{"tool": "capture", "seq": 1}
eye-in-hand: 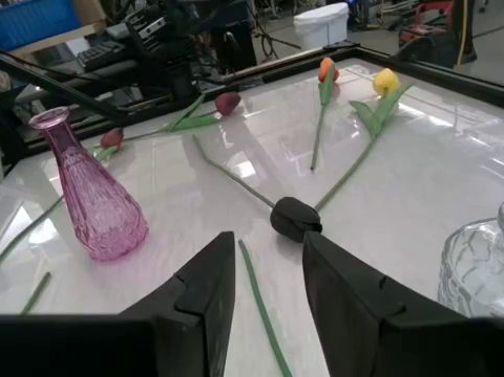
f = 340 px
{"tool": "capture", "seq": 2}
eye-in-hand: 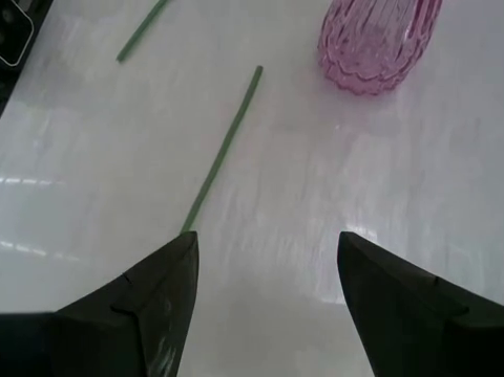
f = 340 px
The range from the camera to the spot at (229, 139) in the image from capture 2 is 238 mm.
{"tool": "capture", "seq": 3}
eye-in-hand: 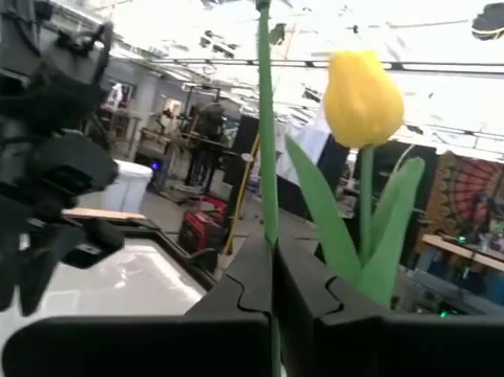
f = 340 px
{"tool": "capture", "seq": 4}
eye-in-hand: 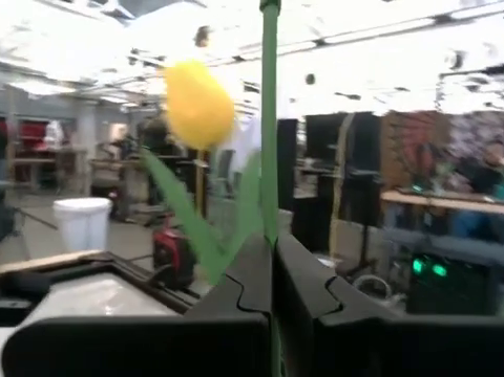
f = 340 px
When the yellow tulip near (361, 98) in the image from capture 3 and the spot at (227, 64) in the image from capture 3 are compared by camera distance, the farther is the spot at (227, 64) in the image from capture 3.
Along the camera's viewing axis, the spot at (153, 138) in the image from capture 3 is 5090 mm out.
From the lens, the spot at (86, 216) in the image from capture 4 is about 2954 mm away.
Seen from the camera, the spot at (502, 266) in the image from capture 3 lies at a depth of 2479 mm.
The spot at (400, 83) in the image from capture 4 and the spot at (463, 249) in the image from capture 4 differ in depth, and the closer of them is the spot at (463, 249) in the image from capture 4.
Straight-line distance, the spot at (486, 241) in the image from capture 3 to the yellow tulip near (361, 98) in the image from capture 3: 3327 mm.
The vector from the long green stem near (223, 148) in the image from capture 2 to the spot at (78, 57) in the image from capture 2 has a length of 145 mm.
